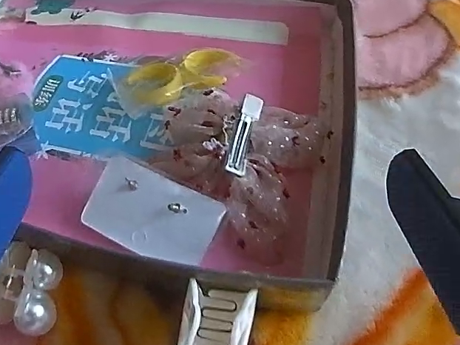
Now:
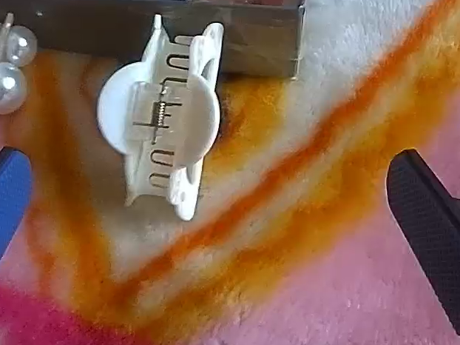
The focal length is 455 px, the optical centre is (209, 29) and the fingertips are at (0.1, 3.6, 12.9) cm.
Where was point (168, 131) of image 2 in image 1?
out of view
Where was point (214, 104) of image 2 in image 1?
out of view
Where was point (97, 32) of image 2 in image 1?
[126, 272]
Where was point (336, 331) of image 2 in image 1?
out of view
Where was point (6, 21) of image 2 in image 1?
[31, 257]
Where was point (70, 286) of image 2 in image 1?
out of view
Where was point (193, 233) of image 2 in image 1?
out of view
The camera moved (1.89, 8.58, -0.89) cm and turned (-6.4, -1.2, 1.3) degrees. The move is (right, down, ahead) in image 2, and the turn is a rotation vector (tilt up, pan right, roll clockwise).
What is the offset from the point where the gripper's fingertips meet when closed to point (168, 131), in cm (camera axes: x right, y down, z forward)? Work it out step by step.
Match in image 1: out of view, so can't triangulate
Estimated depth ≈ 14.3 cm
Right of the camera = (x - centre x) · depth / focal length = (168 - 209) · 14.3 / 455 = -1.3 cm
Down from the camera = (y - centre y) · depth / focal length = (131 - 29) · 14.3 / 455 = 3.2 cm
From the fingertips = (right, down, depth) - fingertips = (-1.3, 3.2, 14.3) - (0.1, 3.6, 12.9) = (-1.4, -0.4, 1.4) cm
If I closed now, would that point be between the fingertips? maybe
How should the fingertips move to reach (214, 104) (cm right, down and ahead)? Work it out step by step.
Match in image 1: out of view, so can't triangulate
Estimated depth ≈ 13.9 cm
Right of the camera = (x - centre x) · depth / focal length = (214 - 209) · 13.9 / 455 = 0.2 cm
Down from the camera = (y - centre y) · depth / focal length = (104 - 29) · 13.9 / 455 = 2.3 cm
From the fingertips = (right, down, depth) - fingertips = (0.2, 2.3, 13.9) - (0.1, 3.6, 12.9) = (0.1, -1.3, 1.0) cm
If I closed now, would that point be between the fingertips? maybe
